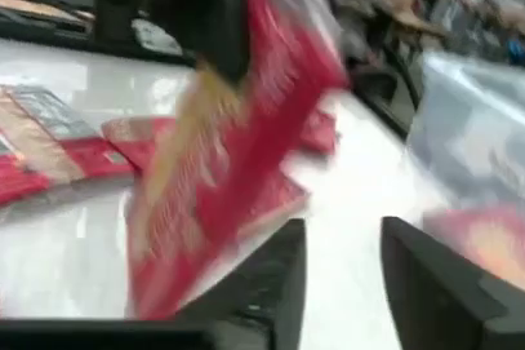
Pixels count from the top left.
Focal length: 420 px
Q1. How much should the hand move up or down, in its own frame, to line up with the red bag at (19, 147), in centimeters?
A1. 3.6 down

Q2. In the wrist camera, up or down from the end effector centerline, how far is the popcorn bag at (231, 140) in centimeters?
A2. 1.0 up

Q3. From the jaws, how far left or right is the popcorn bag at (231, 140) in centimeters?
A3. 3.6 to the left

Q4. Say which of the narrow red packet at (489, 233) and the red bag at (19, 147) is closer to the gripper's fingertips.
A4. narrow red packet

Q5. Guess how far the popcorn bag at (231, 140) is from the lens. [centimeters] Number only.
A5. 15.2

